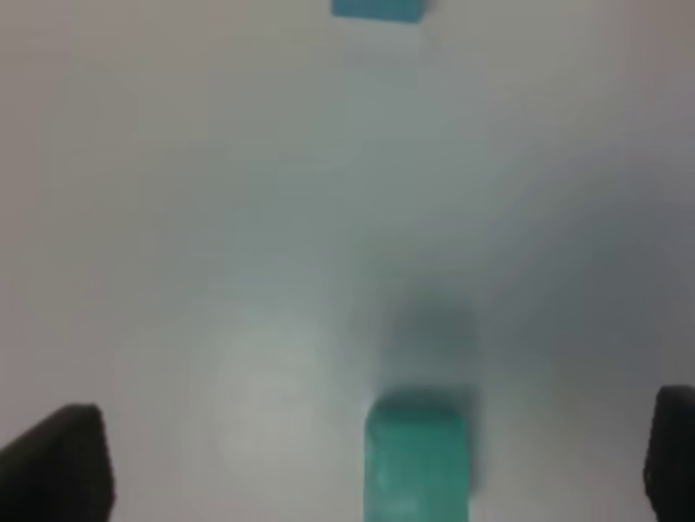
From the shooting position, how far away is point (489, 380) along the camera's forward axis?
0.271 metres

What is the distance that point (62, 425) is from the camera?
0.347 feet

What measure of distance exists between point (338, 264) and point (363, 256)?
0.44 inches

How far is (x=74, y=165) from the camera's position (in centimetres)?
29.6

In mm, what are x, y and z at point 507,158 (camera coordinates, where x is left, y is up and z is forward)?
(-67, 44, 281)

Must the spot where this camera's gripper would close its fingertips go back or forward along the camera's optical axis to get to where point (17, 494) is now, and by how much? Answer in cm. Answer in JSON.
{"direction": "back", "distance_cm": 3.0}

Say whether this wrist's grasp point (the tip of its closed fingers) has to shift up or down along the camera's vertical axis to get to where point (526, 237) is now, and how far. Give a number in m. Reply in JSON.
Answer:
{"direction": "up", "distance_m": 0.040}

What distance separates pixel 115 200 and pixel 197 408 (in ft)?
0.319

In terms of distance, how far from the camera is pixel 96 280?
28.9 centimetres

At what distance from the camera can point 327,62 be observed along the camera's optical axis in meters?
0.293

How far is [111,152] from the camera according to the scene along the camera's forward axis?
29.5 cm

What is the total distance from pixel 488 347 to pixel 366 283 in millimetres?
57

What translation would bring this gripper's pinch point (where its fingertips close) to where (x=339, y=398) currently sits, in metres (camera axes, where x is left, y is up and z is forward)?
(0.007, -0.027, 0.155)

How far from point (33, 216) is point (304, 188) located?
4.75 inches

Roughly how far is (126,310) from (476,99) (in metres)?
0.175

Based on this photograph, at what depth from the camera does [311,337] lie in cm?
27.9

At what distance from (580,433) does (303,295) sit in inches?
4.92

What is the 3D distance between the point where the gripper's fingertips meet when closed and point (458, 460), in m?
0.135

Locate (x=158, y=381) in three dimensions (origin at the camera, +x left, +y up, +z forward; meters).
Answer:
(0.081, -0.050, 0.282)

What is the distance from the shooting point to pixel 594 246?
274 millimetres

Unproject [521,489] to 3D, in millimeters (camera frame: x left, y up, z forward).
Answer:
(-68, -91, 266)

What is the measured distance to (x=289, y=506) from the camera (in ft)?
0.894
